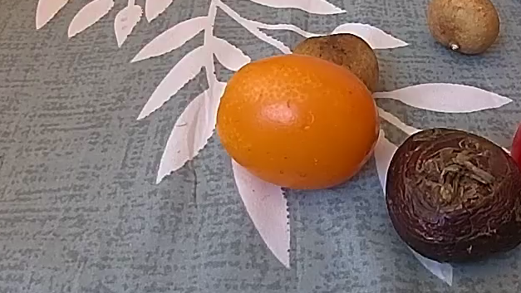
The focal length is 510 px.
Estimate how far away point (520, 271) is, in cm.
12.9
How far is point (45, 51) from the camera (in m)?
0.19
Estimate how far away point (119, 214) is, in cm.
14.0
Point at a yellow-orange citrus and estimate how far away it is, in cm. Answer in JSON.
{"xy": [296, 120], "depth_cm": 12.5}
